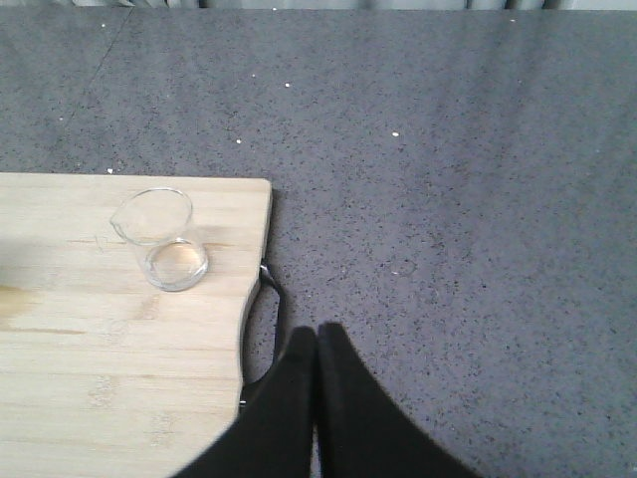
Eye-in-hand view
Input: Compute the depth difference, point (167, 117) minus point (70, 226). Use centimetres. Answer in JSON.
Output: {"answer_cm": 11}
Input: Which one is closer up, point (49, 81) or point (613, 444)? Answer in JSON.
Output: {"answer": "point (613, 444)"}
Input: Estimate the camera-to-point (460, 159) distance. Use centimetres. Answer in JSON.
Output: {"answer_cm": 45}
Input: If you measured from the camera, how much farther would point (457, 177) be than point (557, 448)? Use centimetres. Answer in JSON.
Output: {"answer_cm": 14}
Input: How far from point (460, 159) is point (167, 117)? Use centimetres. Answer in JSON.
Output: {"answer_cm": 29}
